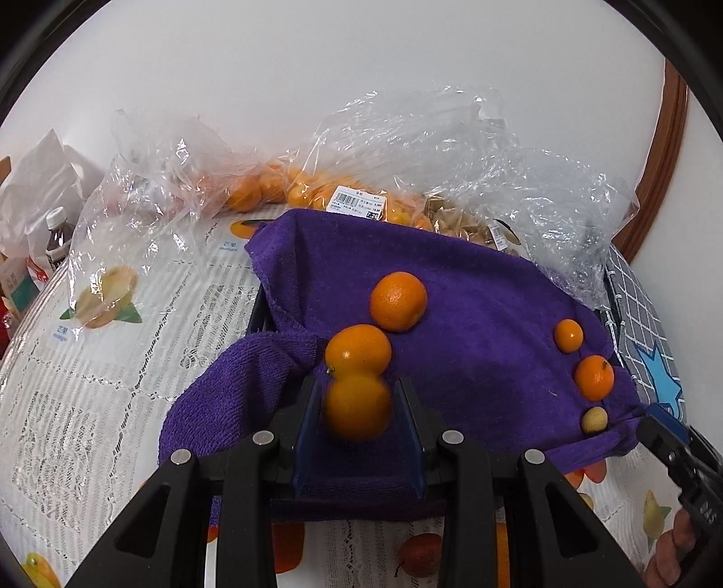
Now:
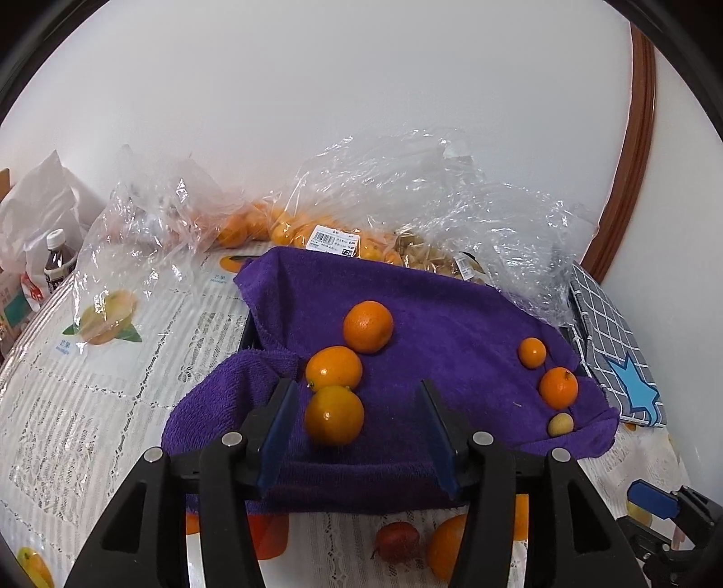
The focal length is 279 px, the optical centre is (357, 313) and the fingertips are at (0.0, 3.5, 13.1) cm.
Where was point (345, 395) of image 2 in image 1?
[369, 383]
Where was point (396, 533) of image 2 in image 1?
[423, 548]
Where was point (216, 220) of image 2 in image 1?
[223, 181]
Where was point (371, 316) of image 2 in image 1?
[403, 290]
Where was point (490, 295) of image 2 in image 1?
[524, 268]
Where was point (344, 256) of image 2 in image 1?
[369, 220]
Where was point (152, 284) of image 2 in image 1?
[151, 257]
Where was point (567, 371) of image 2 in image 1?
[604, 360]
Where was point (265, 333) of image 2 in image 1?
[279, 309]
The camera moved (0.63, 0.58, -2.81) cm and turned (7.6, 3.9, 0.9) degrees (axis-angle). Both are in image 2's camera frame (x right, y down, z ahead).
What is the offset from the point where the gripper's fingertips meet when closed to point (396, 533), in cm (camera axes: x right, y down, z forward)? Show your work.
Same point in image 1: (423, 548)
Lens distortion: too large to triangulate
Depth by eye: about 10.3 cm
Right of the camera: about 1.9 cm
Down from the camera: about 10.6 cm
From the fingertips = (right, down, depth) - fingertips = (1.9, 10.6, 10.3) - (0.0, 3.5, 13.1) = (1.9, 7.1, -2.8) cm
Is that point where the fingertips would close? no
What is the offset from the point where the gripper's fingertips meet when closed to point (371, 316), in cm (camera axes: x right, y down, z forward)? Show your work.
Same point in image 1: (403, 290)
Lens distortion: small
With the camera's turn undone = (403, 290) rotated by (-7.6, -3.9, -0.9) degrees = (384, 327)
Parallax in x = 384 - 371 = 13 px
Pixels from centre = 384 - 357 = 27 px
Depth = (focal length * move right - pixels from centre * move ahead) / parallax = (279 * 0.63 - 27 * (-2.81)) / 13 = (175.77 - (-75.87)) / 13 = 251.64 / 13 = 19.4 cm
Right of the camera = (x - centre x) * depth / focal length = (371 - 357) * 19.4 / 279 = 1.0 cm
Down from the camera = (y - centre y) * depth / focal length = (316 - 313) * 19.4 / 279 = 0.2 cm
From the fingertips = (right, down, depth) - fingertips = (1.0, 0.2, 19.4) - (0.0, 3.5, 13.1) = (1.0, -3.3, 6.3) cm
Is that point where the fingertips would close? no
